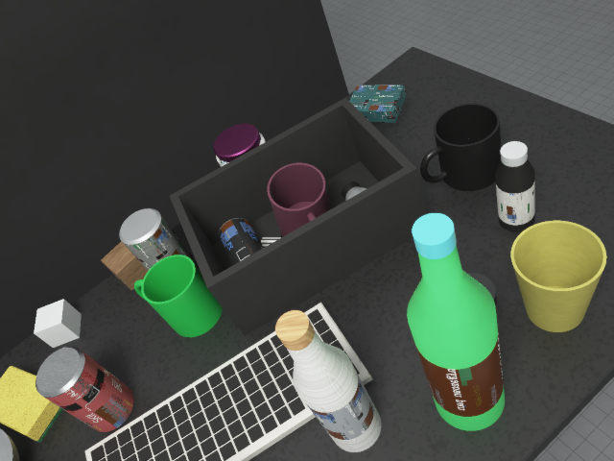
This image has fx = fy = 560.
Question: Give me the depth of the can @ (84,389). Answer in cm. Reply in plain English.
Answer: About 66.9 centimetres.

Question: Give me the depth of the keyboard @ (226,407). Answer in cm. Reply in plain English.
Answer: About 68.9 centimetres.

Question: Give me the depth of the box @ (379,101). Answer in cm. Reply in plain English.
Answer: About 96.3 centimetres.

